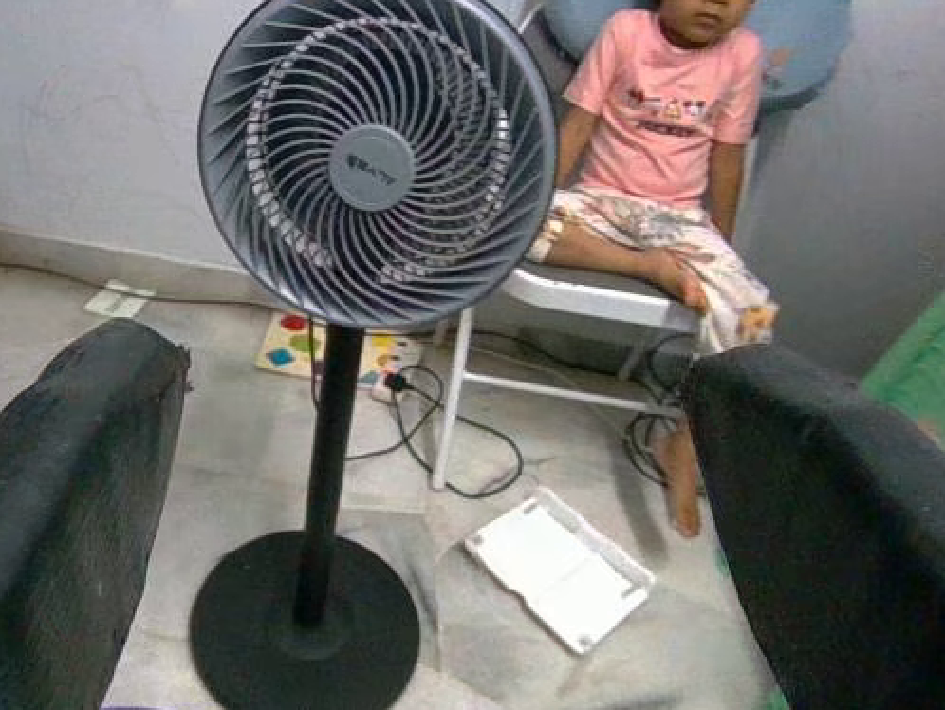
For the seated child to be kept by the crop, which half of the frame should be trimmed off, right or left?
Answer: Left
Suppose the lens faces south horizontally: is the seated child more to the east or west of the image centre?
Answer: West
